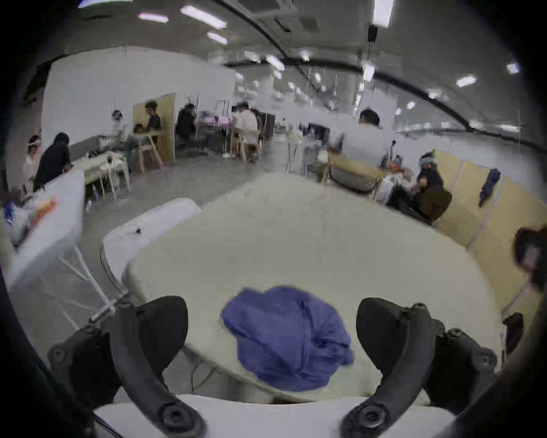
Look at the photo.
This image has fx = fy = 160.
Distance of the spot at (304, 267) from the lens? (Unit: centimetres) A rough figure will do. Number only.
46
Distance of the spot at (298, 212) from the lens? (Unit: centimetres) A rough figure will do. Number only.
72
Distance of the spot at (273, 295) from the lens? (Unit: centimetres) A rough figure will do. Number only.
33
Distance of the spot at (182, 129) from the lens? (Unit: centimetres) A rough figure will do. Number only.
268
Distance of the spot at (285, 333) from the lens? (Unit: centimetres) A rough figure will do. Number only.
25
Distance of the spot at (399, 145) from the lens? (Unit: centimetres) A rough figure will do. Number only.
462
